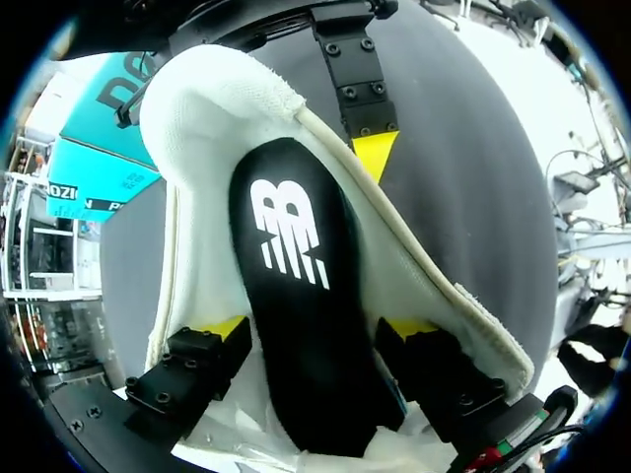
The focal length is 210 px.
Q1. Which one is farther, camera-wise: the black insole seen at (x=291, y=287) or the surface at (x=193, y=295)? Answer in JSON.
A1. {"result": "black insole seen at (x=291, y=287)"}

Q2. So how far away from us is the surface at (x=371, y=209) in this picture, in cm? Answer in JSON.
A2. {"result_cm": 7.3}

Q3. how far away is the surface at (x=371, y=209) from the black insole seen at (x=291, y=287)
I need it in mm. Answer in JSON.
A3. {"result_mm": 56}

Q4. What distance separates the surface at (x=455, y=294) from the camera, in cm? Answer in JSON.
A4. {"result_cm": 6.6}

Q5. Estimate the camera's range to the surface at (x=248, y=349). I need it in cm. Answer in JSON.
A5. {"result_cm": 10.0}

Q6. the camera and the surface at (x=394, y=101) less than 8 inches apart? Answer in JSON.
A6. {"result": true}

